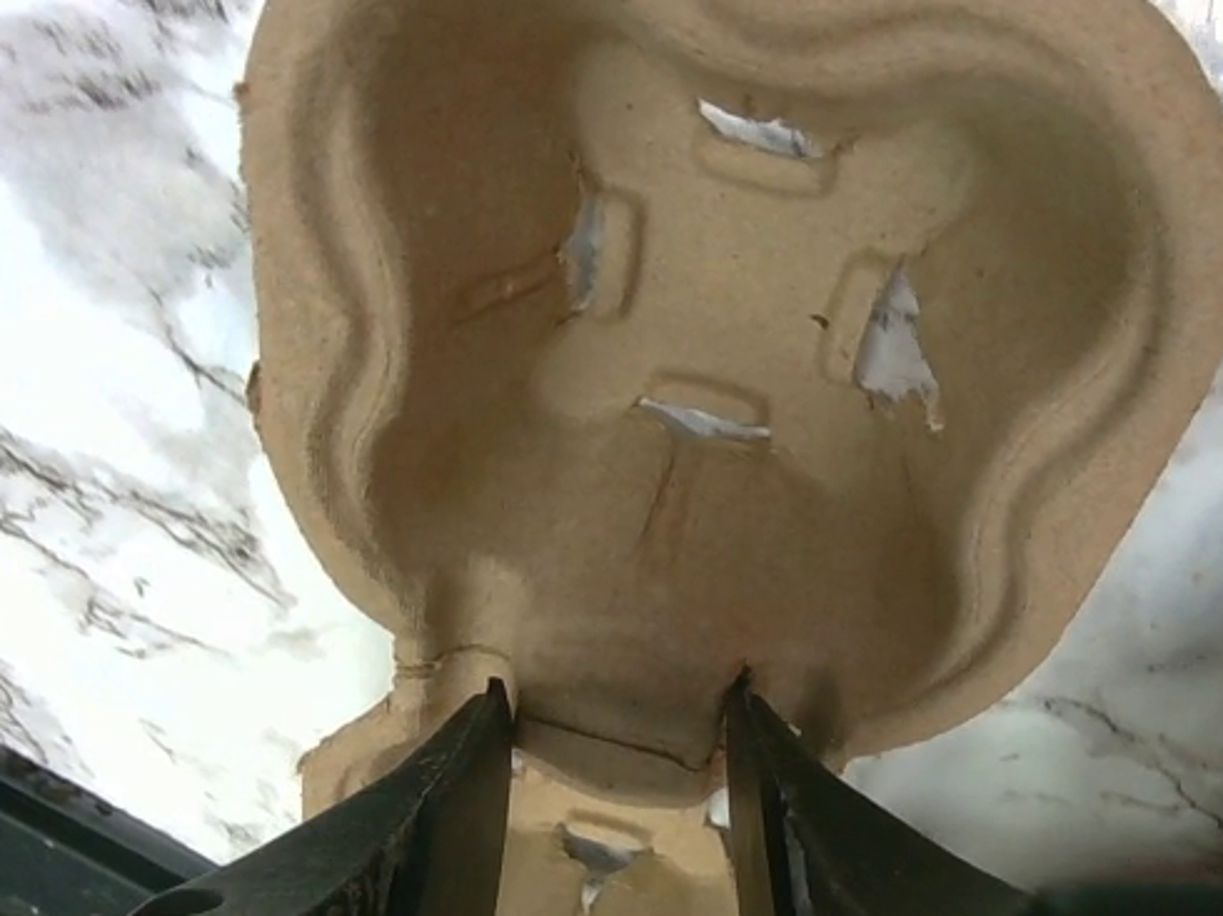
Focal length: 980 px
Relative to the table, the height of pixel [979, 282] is 15 millimetres.
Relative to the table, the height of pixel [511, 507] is 26 millimetres.
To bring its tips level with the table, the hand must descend 40 millimetres.
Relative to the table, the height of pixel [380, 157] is 38 millimetres.
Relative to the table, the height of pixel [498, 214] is 18 millimetres.
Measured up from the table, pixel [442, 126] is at 28 millimetres.
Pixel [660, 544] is 26 millimetres above the table.
